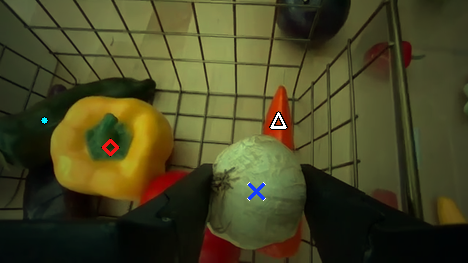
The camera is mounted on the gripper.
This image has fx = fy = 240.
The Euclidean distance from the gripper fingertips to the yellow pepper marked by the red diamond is 103mm.
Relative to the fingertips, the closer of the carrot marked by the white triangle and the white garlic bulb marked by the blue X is the white garlic bulb.
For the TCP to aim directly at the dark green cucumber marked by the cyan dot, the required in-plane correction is 150mm to the left and 6mm up.
